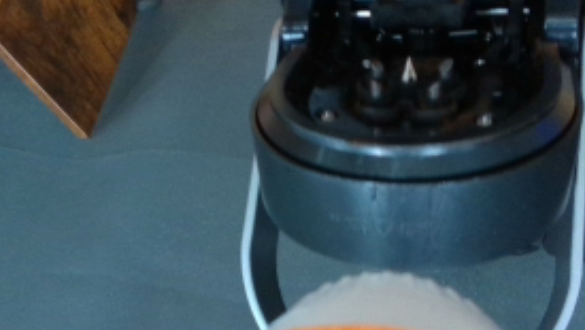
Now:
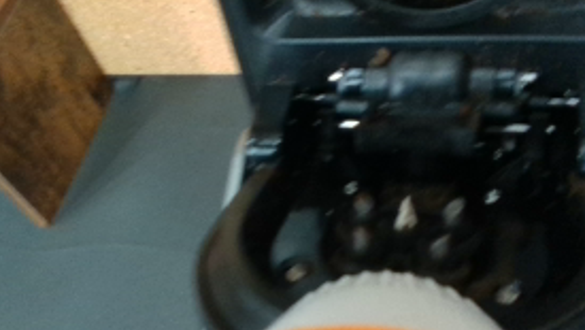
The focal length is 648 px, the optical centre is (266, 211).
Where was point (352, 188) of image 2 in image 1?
[367, 64]
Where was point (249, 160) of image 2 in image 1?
[283, 44]
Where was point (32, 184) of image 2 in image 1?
[72, 98]
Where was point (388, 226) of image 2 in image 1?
[396, 82]
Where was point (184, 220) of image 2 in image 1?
[211, 126]
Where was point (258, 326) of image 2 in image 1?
[304, 146]
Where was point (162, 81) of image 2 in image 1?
[183, 0]
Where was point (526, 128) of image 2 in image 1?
[506, 11]
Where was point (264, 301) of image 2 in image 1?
[309, 129]
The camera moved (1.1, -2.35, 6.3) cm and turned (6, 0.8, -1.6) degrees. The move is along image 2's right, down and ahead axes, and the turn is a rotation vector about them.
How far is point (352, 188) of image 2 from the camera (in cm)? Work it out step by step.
Match in image 1: (367, 64)
Lens distortion: small
With the camera's turn undone = (367, 64) rotated by (-6, -0.8, 1.6) degrees = (359, 137)
Parallax in y = 137 - 188 = -51 px
Pixels from centre = 137 - 211 = -74 px
Depth = (focal length * move down - pixels from centre * move ahead) / parallax = (648 * (-2.35) - (-74) * 6.3) / (-51) = (-1522.8 - (-466.2)) / (-51) = -1056.6 / (-51) = 20.7 cm
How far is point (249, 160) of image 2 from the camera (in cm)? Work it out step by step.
Match in image 1: (283, 44)
Lens distortion: small
With the camera's turn undone = (283, 44) rotated by (-6, -0.8, 1.6) degrees = (277, 115)
Parallax in y = 115 - 160 = -45 px
Pixels from centre = 115 - 211 = -96 px
Depth = (focal length * move down - pixels from centre * move ahead) / parallax = (648 * (-2.35) - (-96) * 6.3) / (-45) = (-1522.8 - (-604.8)) / (-45) = -918 / (-45) = 20.4 cm
